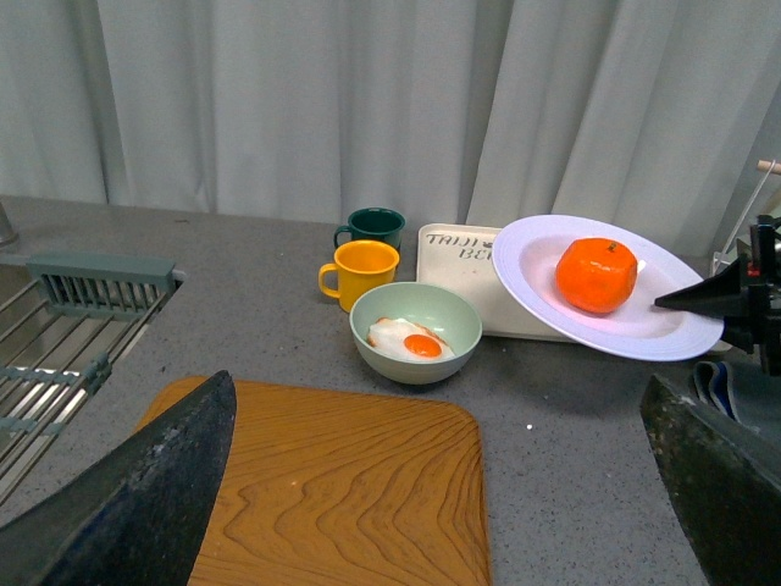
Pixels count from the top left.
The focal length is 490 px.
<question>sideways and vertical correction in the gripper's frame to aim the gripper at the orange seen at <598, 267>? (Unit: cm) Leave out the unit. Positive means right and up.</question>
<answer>(18.3, -13.1)</answer>
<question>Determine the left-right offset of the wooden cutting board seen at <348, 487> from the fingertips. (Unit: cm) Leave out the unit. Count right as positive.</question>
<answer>-4.2</answer>
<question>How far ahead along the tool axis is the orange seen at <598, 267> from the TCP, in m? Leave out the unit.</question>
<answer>0.323</answer>
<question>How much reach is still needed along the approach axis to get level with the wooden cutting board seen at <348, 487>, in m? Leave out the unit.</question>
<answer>0.176</answer>
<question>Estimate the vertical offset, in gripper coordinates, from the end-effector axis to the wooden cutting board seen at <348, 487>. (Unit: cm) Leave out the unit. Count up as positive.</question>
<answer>-24.8</answer>
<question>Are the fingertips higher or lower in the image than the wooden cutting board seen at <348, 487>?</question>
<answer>higher</answer>
